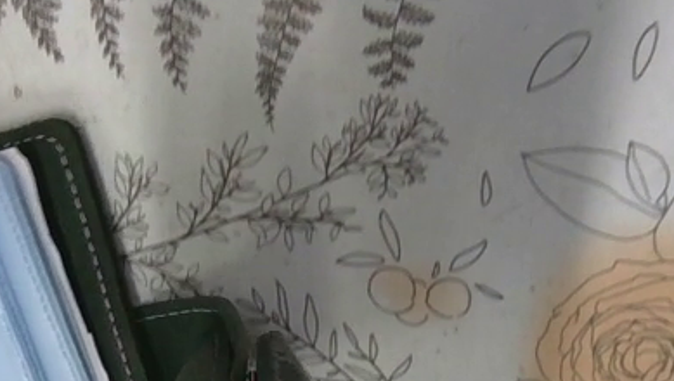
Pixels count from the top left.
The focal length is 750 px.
1. Let me know the depth of pixel [127, 208]. Tell me briefly.
Approximately 14.7 cm.
2. Pixel [468, 255] is how far from the camera? Tell me briefly.
It's about 14.2 cm away.
3. How far from the camera would you say pixel [260, 139] is? Tell me briefly.
The camera is 14.2 cm from pixel [260, 139].
4. What's the z-distance of pixel [588, 163] from the camera? Tell me briefly.
Around 13.6 cm.
5. Where along the depth axis is pixel [44, 297], counting from the camera? Tell me briefly.
I'd say 14.3 cm.
6. How far from the camera would you say pixel [200, 201] is? Tell me briefly.
Close to 14.5 cm.
